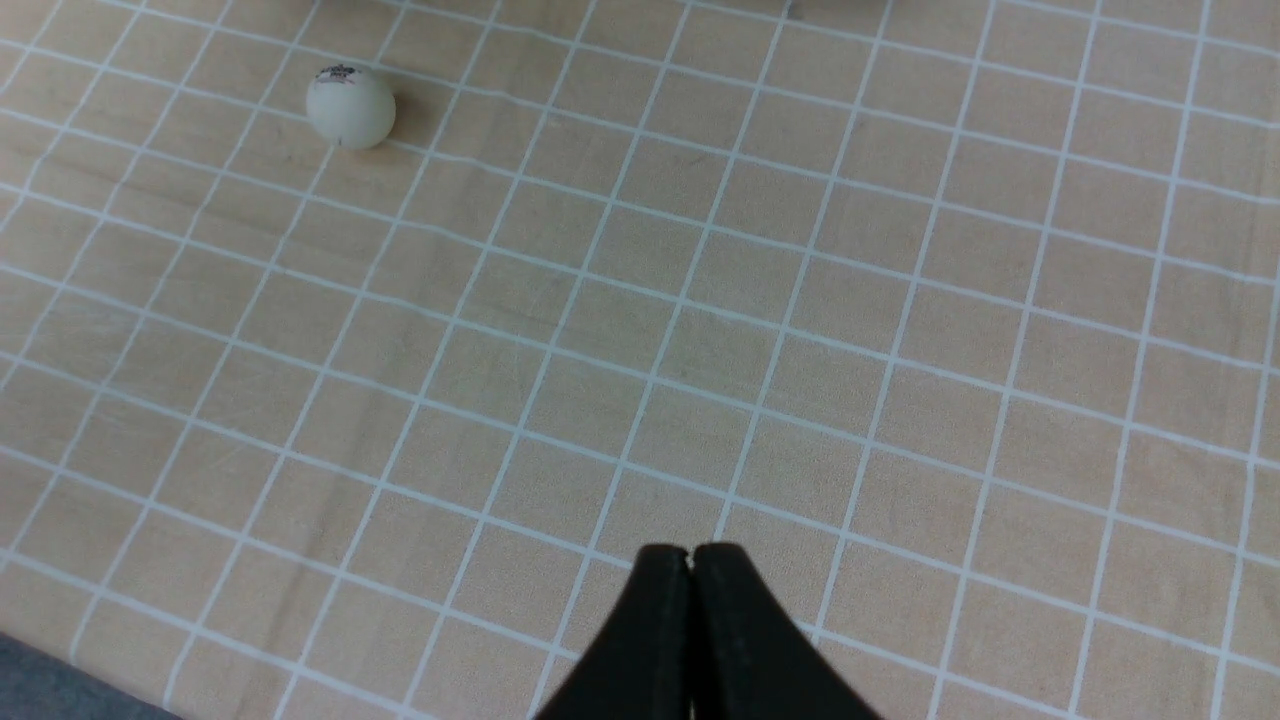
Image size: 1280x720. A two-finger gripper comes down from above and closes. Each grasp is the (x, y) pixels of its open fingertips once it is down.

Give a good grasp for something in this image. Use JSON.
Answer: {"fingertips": [[307, 155], [414, 90]]}

